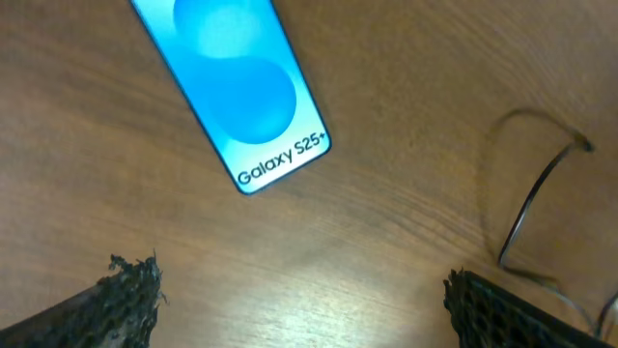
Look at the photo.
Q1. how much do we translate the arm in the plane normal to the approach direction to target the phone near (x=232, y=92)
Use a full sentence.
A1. To point right at the phone near (x=232, y=92), I need to shift 0.048 meters left and 0.032 meters up.

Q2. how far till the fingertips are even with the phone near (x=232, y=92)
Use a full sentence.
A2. Ignoring sideways offset, the phone near (x=232, y=92) is ahead of the fingertips along the gripper's axis by 0.130 meters.

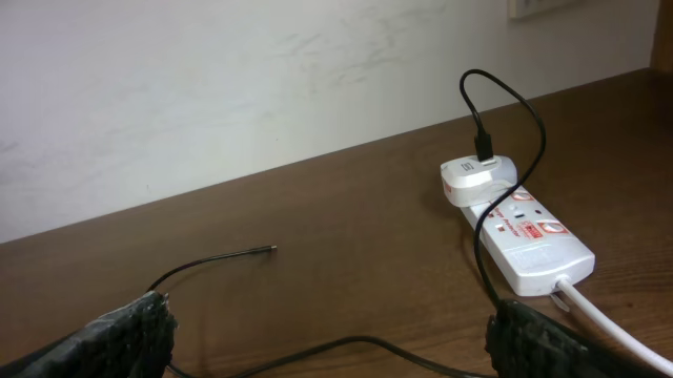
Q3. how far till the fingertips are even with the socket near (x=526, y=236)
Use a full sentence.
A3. Ignoring sideways offset, the socket near (x=526, y=236) is ahead of the fingertips along the gripper's axis by 0.180 meters.

